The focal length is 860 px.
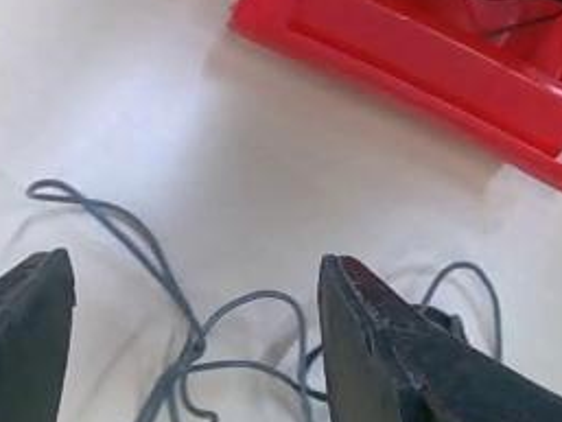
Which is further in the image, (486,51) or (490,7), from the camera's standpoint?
(490,7)

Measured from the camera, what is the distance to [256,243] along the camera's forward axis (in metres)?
0.259

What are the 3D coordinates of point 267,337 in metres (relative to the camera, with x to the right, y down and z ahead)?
(-0.004, 0.037, 0.256)

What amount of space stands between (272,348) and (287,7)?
9.9 centimetres

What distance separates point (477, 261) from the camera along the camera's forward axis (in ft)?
0.907

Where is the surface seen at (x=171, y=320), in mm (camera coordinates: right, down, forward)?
(-32, 32, 250)

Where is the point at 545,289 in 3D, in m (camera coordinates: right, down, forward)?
(0.084, 0.025, 0.281)

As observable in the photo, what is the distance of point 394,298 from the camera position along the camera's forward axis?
0.121m

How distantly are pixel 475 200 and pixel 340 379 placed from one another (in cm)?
16.9

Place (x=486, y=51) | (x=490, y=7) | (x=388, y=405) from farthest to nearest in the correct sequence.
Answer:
(x=490, y=7) > (x=486, y=51) > (x=388, y=405)

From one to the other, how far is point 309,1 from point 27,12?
8.6 centimetres

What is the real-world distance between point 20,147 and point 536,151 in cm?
15.0

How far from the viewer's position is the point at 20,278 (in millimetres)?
126

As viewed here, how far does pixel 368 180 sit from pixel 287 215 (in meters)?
0.029

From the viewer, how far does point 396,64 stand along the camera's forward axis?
0.241 metres

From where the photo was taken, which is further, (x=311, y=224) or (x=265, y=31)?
(x=311, y=224)

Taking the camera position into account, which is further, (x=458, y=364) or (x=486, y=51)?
(x=486, y=51)

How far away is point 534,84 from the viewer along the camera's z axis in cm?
23.9

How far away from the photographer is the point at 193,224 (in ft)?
0.838

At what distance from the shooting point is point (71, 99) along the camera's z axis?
251 mm

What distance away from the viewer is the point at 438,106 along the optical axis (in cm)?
24.4

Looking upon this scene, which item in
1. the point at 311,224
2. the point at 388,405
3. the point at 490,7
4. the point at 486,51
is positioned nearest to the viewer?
the point at 388,405

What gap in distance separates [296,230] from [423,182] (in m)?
0.045
